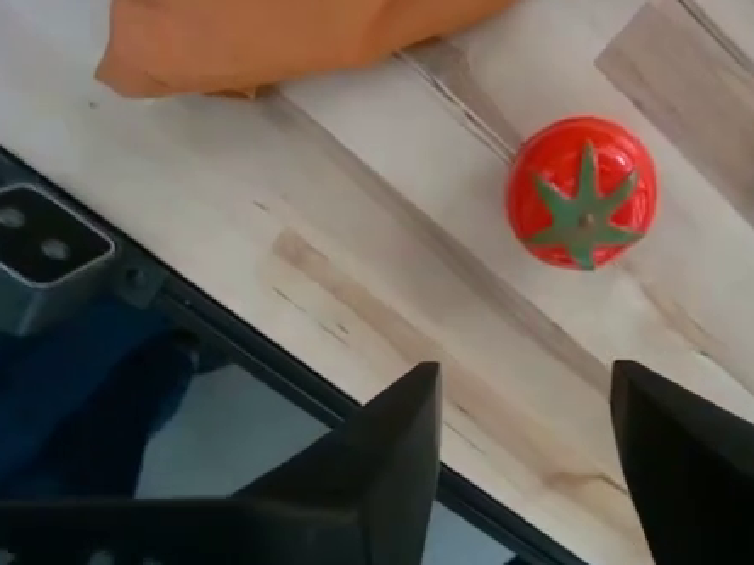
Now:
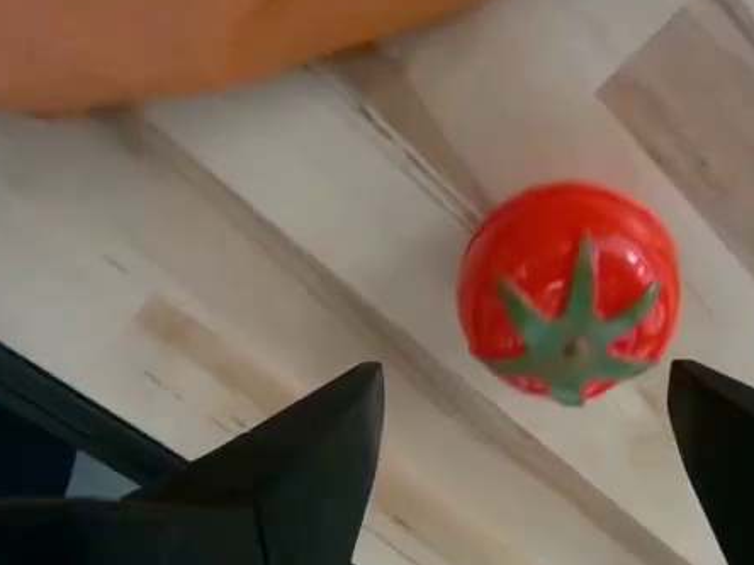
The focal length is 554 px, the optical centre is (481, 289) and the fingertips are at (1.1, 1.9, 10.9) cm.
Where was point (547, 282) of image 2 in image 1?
[565, 176]
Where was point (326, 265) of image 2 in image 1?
[407, 196]
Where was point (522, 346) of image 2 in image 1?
[550, 220]
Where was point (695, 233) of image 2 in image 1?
[672, 160]
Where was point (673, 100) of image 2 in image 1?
[647, 65]
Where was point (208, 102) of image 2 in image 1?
[329, 83]
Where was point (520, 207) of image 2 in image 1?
[545, 132]
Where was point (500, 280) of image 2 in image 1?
[534, 176]
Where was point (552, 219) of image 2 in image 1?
[566, 137]
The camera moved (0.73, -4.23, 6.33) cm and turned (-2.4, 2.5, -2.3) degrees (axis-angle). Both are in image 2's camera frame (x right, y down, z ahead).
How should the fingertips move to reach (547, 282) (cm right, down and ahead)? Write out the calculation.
Match in image 1: (565, 176)
Lens distortion: small
Without the rotation = (565, 176) rotated by (2.4, -2.5, 2.3) degrees = (546, 155)
Shift in y = 155 - 282 = -127 px
Pixels from centre = 155 - 289 = -134 px
Depth = (focal length * move down - pixels from centre * move ahead) / shift = (554 * (-4.23) - (-134) * 6.33) / (-127) = (-2343.42 - (-848.22)) / (-127) = -1495.2 / (-127) = 11.8 cm
Right of the camera = (x - centre x) * depth / focal length = (547 - 481) * 11.8 / 554 = 1.4 cm
Down from the camera = (y - centre y) * depth / focal length = (282 - 289) * 11.8 / 554 = -0.1 cm
From the fingertips = (right, down, depth) - fingertips = (1.4, -0.1, 11.8) - (1.1, 1.9, 10.9) = (0.3, -2.0, 0.9) cm
Is that point where the fingertips would close? maybe
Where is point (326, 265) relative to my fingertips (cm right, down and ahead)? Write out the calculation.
Match in image 1: (407, 196)
Lens distortion: small
Without the rotation = (407, 196) rotated by (2.4, -2.5, 2.3) degrees = (386, 168)
Shift in y = 168 - 265 = -97 px
Pixels from centre = 168 - 289 = -121 px
Depth = (focal length * move down - pixels from centre * move ahead) / shift = (554 * (-4.23) - (-121) * 6.33) / (-97) = (-2343.42 - (-765.93)) / (-97) = -1577.49 / (-97) = 16.3 cm
Right of the camera = (x - centre x) * depth / focal length = (326 - 481) * 16.3 / 554 = -4.6 cm
Down from the camera = (y - centre y) * depth / focal length = (265 - 289) * 16.3 / 554 = -0.7 cm
From the fingertips = (right, down, depth) - fingertips = (-4.6, -0.7, 16.3) - (1.1, 1.9, 10.9) = (-5.7, -2.6, 5.4) cm
Is that point where the fingertips would close? no
